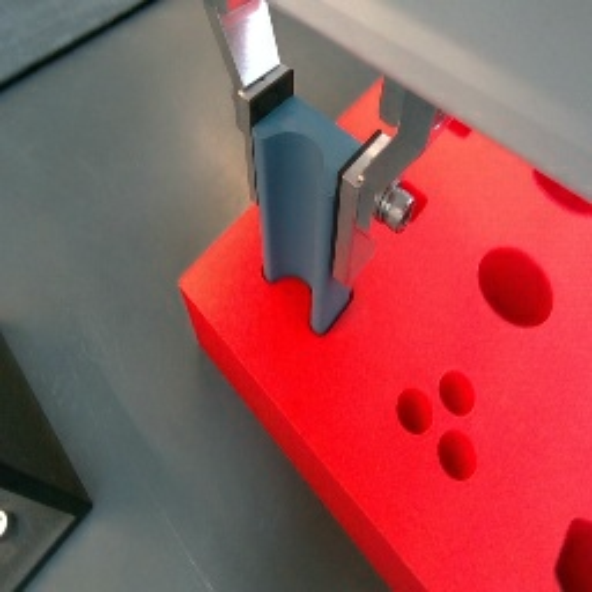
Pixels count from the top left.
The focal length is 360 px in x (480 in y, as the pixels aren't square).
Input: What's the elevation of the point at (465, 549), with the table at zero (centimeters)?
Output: 5.0
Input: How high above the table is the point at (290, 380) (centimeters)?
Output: 4.7
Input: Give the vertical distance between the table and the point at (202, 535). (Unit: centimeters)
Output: 0.0
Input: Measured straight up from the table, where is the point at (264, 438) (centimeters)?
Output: 0.0
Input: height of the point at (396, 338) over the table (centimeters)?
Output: 4.9
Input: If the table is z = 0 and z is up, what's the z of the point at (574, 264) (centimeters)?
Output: 5.0
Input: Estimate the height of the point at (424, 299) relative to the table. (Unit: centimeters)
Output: 4.9
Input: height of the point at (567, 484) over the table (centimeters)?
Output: 4.9
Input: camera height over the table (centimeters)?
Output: 19.3
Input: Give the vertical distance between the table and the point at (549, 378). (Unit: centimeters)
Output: 5.0
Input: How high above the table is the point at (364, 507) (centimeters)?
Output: 4.8
